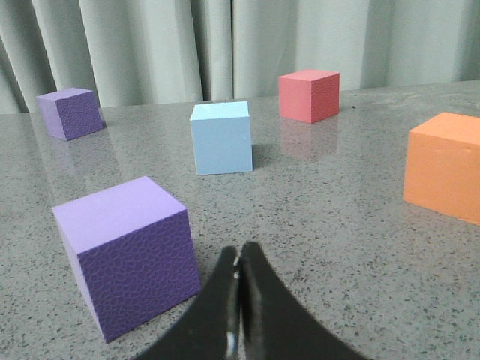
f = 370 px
### If someone who confuses left with right were asked to point at the object on the left here, which would they point at, the medium blue block at (220, 124) or the orange block at (442, 169)?
the orange block

### If the orange block at (442, 169) gets towed away from the middle of the image, which side goes last, right or left?
left

